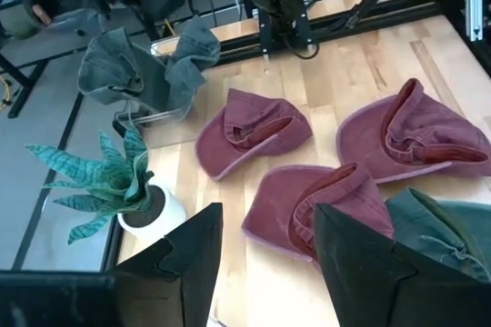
<question>Is the plant's center x pixel coordinate greater than the green hat's?</question>
<answer>no</answer>
<question>For someone standing behind the camera and facing the same way, is the green hat to their left or right of the plant?</question>
<answer>right</answer>
